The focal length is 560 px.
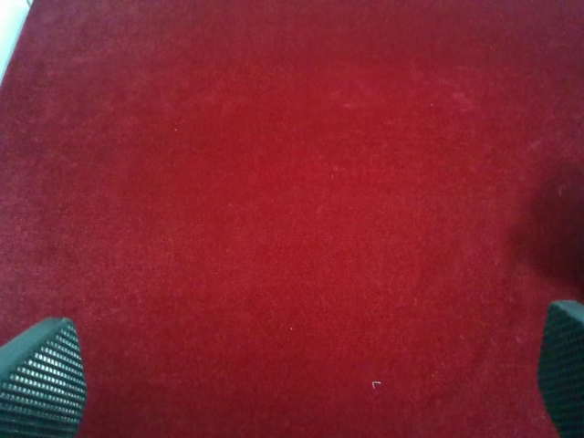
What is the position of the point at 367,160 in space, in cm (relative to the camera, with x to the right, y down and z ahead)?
(6.0, -5.0, 45.8)

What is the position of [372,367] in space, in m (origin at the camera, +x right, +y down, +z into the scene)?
(0.050, 0.095, 0.363)

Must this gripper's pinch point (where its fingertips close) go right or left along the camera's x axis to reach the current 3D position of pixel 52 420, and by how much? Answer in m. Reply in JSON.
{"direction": "left", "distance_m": 0.049}

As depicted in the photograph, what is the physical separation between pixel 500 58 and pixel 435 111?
9.5cm

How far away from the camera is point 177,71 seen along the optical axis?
1.697 ft

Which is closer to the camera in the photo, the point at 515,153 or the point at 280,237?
the point at 280,237

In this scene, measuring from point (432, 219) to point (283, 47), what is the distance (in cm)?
22.8

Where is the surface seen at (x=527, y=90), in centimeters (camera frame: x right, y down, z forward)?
(20.6, -11.5, 49.8)

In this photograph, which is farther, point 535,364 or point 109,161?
point 109,161

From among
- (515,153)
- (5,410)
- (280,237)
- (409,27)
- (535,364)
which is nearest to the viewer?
(5,410)

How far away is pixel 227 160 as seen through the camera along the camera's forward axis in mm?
460

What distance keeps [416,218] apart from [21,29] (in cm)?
42.6

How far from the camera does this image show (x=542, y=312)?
0.383m

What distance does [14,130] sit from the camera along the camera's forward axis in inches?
18.87

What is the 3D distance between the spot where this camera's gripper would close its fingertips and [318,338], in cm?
25.9

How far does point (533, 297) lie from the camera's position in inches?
15.32

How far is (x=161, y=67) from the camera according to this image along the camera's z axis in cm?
52.1

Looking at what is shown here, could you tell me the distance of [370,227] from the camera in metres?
0.422

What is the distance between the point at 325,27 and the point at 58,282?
0.340 meters

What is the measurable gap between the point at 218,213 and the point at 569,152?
11.40 inches

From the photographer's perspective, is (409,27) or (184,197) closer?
(184,197)

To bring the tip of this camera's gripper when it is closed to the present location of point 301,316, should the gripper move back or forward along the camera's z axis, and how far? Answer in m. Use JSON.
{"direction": "forward", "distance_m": 0.263}

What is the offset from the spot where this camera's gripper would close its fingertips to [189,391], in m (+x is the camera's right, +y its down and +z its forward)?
(-0.071, 0.081, 0.236)

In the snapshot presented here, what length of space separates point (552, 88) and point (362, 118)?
0.174 metres

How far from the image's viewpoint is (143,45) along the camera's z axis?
21.16 inches

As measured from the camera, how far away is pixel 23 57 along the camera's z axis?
0.529 metres

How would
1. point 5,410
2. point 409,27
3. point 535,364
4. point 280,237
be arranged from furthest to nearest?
point 409,27
point 280,237
point 535,364
point 5,410
